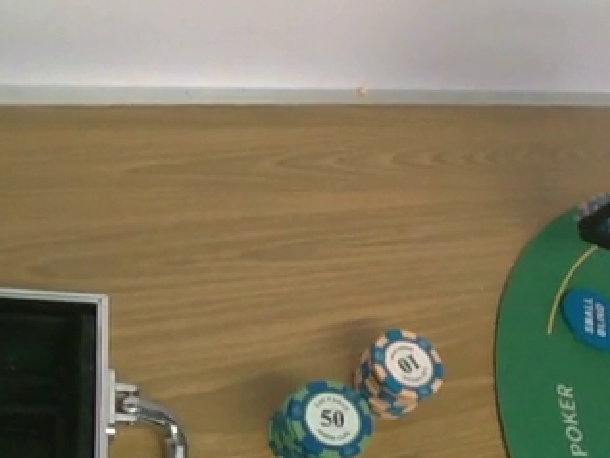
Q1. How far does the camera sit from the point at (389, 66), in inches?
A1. 24.3

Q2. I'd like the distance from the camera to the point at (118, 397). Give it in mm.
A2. 343

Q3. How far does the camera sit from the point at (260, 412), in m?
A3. 0.389

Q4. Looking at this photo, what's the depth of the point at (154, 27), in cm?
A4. 51.1

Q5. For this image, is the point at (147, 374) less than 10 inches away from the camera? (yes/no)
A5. No.

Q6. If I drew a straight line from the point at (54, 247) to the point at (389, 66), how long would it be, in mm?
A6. 320

